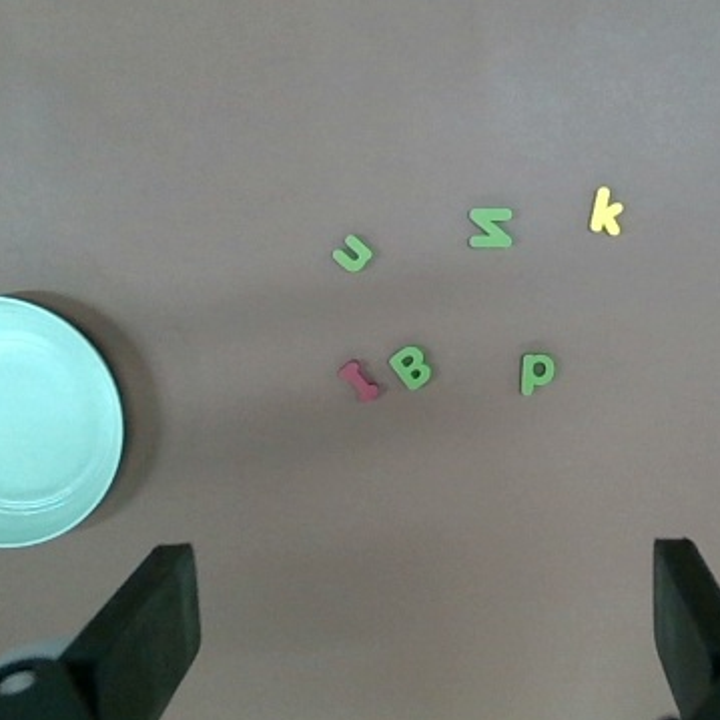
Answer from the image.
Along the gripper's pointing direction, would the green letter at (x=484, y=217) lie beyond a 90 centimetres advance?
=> no
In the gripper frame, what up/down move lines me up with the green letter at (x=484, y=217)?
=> up 5.0 centimetres
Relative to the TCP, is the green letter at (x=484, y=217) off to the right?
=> yes
